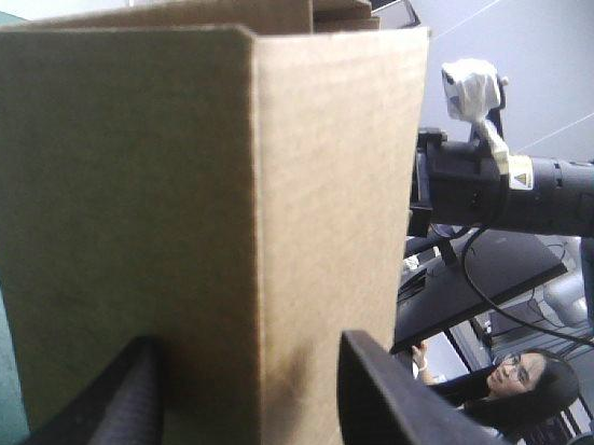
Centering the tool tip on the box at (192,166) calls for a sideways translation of 1 centimetre to the left.
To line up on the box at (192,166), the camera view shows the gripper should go up.
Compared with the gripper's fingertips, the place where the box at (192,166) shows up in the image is higher.
